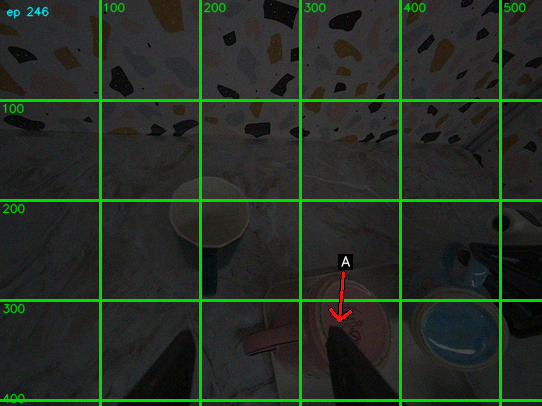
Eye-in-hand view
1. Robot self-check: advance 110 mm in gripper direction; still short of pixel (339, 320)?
nope
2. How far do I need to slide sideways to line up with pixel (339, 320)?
right by 72 mm
